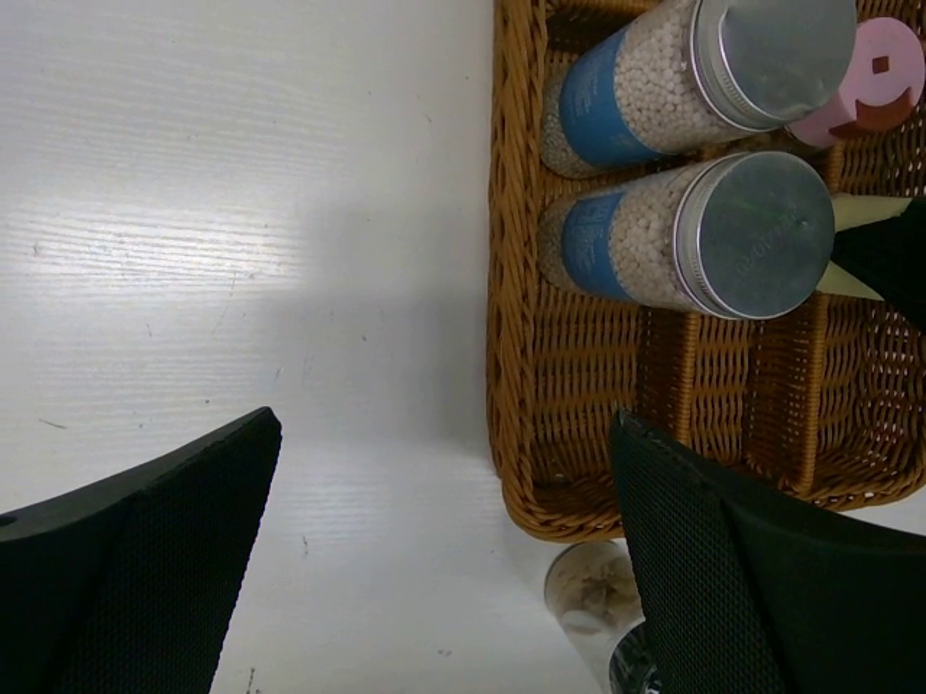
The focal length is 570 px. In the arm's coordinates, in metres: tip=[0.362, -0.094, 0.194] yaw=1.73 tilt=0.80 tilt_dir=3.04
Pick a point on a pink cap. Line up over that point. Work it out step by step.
Pink cap: pixel (878, 93)
Going straight down, the gripper lands at: (370, 344)
Offset right in the image ≈ 0.206 m
Offset up in the image ≈ 0.119 m
Image right, in the arm's axes = (cos(yaw), sin(yaw)) = (cos(1.73), sin(1.73)) = (-0.159, 0.987)
Image up, in the arm's axes = (-sin(yaw), cos(yaw)) = (-0.987, -0.159)
Move = offset right · image right + offset up · image up = 0.206 · (-0.159, 0.987) + 0.119 · (-0.987, -0.159) = (-0.150, 0.184) m
Target = tip + move = (0.362, -0.094) + (-0.150, 0.184) = (0.212, 0.090) m
Length of the move = √((-0.150)² + 0.184²) = 0.237 m
Lined up before the move (within 0.02 m)? 0.237 ≥ 0.02, so no
